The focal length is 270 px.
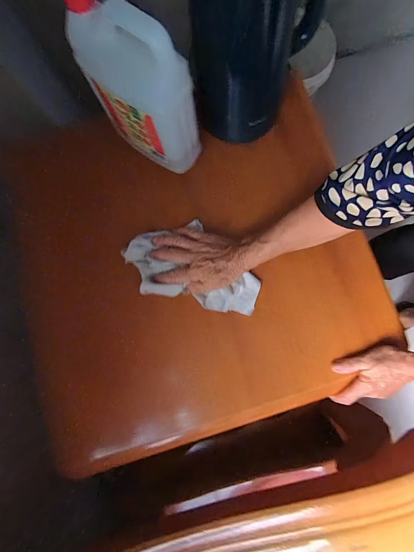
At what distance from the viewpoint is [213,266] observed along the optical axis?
1.326 feet

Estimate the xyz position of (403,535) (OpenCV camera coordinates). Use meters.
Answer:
(0.236, 0.310, 0.307)

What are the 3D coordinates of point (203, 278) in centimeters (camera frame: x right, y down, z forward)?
(-0.4, 0.4, 41.7)

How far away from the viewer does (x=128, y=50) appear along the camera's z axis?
0.29 meters

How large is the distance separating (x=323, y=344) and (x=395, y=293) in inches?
24.72

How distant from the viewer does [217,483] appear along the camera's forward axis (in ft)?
2.01

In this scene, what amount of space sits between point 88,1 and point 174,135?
149 mm

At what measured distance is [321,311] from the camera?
0.43m

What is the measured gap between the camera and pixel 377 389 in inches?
15.05

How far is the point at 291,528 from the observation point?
33.2cm

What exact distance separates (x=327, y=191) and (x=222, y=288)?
202mm

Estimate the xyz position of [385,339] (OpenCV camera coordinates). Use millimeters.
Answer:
(281, 100, 407)

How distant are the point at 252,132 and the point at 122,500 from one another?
31.81 inches

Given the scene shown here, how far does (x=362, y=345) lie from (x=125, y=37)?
494mm

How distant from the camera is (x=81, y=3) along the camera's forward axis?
30.1 cm

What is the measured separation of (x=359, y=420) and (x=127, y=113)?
2.227ft

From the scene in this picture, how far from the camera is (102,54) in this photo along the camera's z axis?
0.30 m

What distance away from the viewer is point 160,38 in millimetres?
270

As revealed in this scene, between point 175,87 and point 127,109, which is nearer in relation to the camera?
point 175,87

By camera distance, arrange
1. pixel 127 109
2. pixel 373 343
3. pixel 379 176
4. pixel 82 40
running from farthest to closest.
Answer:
1. pixel 373 343
2. pixel 127 109
3. pixel 82 40
4. pixel 379 176

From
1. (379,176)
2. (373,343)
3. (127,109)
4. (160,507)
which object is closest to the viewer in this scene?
(379,176)

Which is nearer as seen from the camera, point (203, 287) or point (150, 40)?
point (150, 40)

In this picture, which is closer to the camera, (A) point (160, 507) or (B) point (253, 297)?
(B) point (253, 297)
